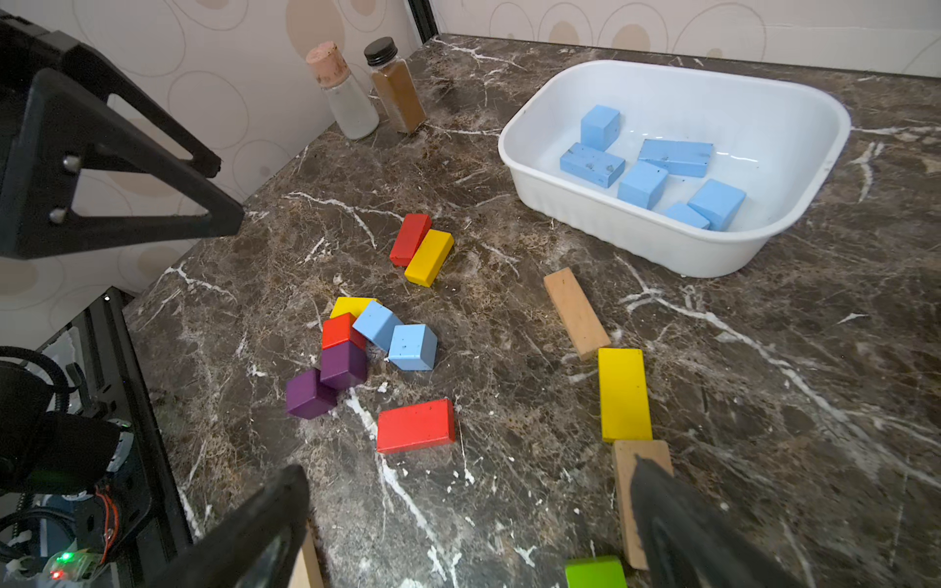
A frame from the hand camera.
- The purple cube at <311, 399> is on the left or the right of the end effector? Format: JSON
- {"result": "left"}
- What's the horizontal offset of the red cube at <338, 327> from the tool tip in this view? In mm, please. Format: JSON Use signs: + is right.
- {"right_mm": -126}
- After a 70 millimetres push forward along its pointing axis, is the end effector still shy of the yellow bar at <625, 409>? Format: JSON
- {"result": true}
